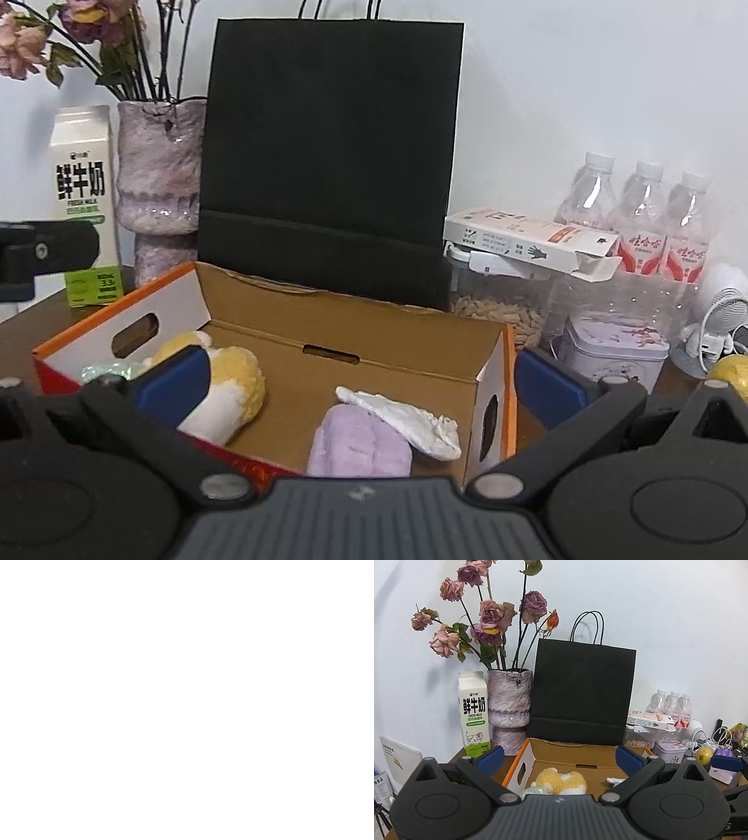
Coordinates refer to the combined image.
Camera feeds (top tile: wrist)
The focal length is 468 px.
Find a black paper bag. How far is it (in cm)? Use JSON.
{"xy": [329, 140], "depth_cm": 42.2}
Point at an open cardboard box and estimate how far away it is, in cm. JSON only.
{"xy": [363, 327], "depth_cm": 43.9}
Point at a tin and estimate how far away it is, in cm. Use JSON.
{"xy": [612, 353], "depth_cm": 38.6}
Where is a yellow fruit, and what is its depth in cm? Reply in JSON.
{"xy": [739, 375], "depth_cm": 32.6}
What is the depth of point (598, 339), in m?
0.40
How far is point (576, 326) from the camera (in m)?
0.42
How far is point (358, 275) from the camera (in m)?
0.44
